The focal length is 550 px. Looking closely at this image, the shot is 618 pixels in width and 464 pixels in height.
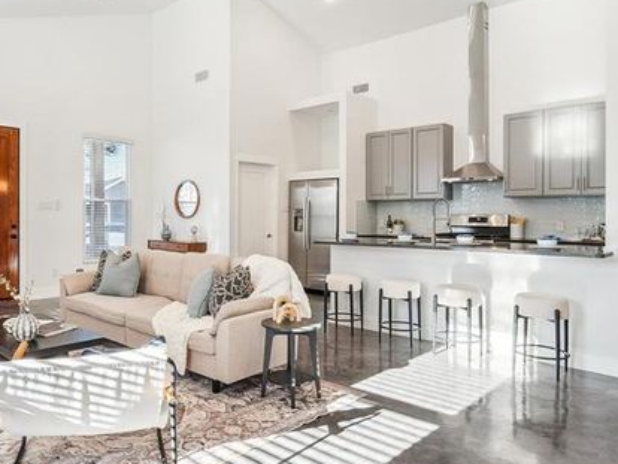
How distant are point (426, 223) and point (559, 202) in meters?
1.67

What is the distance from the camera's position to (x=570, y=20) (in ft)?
23.1

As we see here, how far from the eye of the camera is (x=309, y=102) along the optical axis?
846cm

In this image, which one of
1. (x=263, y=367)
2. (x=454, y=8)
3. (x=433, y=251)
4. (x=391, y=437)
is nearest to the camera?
(x=391, y=437)

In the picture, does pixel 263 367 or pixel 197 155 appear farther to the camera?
pixel 197 155

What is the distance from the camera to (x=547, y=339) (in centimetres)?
498

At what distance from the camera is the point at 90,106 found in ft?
25.6

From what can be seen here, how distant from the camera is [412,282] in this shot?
553cm

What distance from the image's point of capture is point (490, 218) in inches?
284

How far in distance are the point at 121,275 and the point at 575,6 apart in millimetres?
6129

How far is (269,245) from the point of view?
842cm

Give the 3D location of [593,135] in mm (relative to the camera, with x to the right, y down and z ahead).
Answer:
(3098, -1073, 6572)

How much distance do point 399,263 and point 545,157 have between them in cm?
241

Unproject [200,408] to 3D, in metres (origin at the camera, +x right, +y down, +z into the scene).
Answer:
(-0.71, 1.13, 3.44)

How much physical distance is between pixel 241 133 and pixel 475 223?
11.0 feet

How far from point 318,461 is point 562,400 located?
1.98m

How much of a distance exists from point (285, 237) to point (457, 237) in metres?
2.71

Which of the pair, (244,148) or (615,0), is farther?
(244,148)

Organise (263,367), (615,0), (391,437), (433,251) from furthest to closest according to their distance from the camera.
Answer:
(433,251), (615,0), (263,367), (391,437)

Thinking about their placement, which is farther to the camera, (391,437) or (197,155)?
(197,155)

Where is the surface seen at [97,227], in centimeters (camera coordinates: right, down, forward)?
(-323, -7, 798)

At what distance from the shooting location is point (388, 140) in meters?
8.13

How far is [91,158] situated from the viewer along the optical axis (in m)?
7.88
